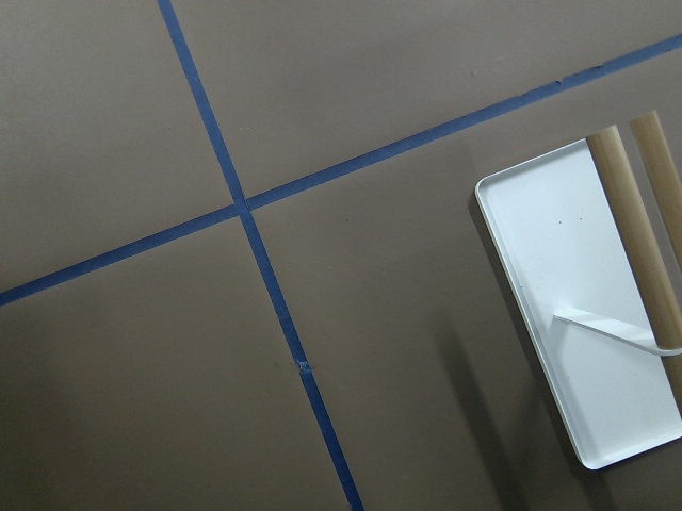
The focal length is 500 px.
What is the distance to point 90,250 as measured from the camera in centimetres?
39.3

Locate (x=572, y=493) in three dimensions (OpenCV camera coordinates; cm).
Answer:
(18.2, 18.5, 38.8)

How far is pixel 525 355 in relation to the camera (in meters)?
0.39

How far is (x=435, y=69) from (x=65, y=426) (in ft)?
1.33

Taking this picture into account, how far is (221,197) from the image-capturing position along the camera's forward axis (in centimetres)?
39.1

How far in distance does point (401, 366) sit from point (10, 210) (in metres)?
0.34

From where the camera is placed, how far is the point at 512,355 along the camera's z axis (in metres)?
0.39

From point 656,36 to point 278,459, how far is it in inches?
17.56

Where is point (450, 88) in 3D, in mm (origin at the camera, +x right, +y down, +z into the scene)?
(85, -133, 388)

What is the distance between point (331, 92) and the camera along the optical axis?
38.9 centimetres

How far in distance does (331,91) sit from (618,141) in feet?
0.70

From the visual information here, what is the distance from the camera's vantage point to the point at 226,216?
1.284 ft

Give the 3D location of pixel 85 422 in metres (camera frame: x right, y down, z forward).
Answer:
(-0.203, 0.130, 0.394)

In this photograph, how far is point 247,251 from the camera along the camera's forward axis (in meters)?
0.39

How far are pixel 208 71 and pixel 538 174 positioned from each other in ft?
0.89

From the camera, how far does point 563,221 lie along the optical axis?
386 mm

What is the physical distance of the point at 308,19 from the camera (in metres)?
0.39

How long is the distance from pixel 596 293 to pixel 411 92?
21.3 centimetres
